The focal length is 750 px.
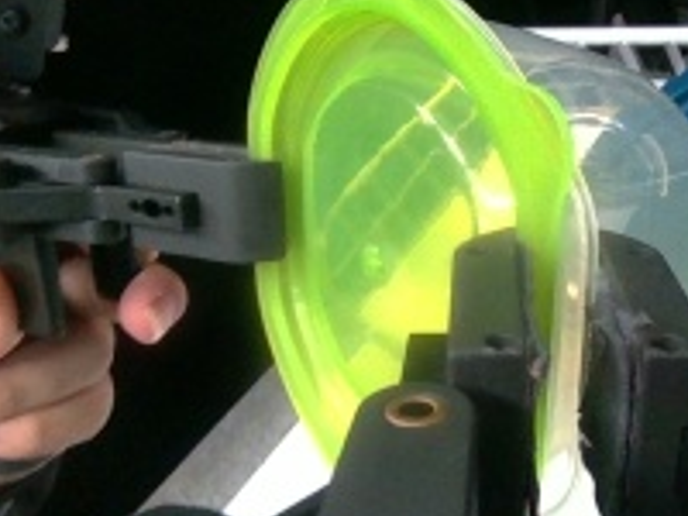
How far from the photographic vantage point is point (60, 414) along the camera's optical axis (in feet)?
0.86

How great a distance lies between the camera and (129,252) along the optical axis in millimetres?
240

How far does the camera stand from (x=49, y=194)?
19.1 cm

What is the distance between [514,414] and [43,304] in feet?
0.58

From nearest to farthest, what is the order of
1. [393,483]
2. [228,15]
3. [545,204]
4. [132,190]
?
1. [393,483]
2. [545,204]
3. [132,190]
4. [228,15]

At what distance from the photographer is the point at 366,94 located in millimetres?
147

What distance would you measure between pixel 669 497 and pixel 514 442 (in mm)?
17

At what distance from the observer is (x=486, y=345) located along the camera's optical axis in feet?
0.24

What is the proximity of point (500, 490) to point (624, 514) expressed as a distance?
0.045 ft

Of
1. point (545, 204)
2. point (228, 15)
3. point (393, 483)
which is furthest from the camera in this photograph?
point (228, 15)

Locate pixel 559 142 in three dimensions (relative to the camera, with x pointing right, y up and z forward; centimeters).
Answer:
(2.8, 1.5, 9.4)

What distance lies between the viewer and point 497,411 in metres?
0.07

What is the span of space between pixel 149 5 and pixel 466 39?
110.5 cm

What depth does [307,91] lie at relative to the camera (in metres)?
0.17

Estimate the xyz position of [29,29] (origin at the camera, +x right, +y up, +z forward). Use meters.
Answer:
(-0.095, 0.071, 0.252)

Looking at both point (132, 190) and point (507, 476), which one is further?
point (132, 190)

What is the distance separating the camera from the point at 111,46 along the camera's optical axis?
1109 mm

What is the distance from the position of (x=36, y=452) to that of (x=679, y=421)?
235mm

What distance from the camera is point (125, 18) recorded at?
43.70 inches

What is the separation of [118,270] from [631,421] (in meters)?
0.20

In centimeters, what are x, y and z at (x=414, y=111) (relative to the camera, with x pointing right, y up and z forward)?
(1.3, 2.6, 13.2)
